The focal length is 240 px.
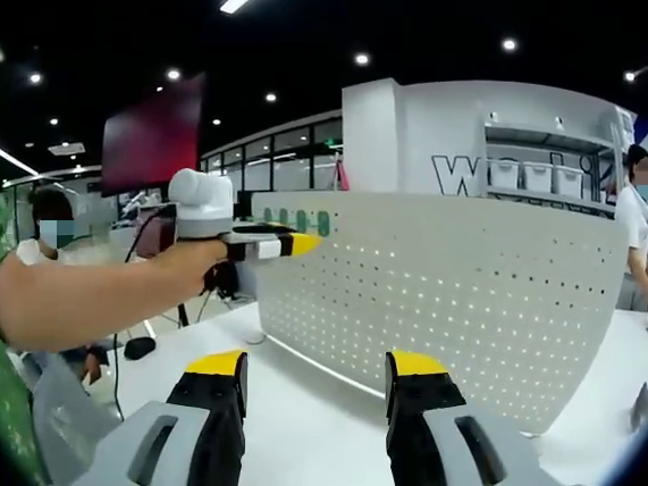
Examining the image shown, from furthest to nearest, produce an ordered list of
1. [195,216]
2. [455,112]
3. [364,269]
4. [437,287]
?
[455,112]
[364,269]
[437,287]
[195,216]

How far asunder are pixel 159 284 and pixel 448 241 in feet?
1.131

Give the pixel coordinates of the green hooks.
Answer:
(294, 220)

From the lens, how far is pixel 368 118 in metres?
2.543

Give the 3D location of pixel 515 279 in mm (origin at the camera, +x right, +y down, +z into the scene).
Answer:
(244, 47, 230)

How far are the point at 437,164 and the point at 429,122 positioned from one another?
52.2cm

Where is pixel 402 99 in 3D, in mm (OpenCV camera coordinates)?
(984, -1774, 2475)

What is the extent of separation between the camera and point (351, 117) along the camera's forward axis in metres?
2.675

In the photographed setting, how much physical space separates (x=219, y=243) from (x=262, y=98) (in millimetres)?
4381

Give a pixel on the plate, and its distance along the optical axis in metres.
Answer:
(448, 303), 0.295 metres

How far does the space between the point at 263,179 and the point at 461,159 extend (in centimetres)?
382.1

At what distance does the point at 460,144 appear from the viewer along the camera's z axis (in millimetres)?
2198

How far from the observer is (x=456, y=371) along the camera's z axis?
291 mm

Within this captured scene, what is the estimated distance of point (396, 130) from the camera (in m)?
2.397

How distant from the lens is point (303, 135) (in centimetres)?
412.9

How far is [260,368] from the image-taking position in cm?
46.5

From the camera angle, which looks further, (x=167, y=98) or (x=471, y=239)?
(x=167, y=98)

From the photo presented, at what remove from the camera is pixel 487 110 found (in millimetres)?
1895
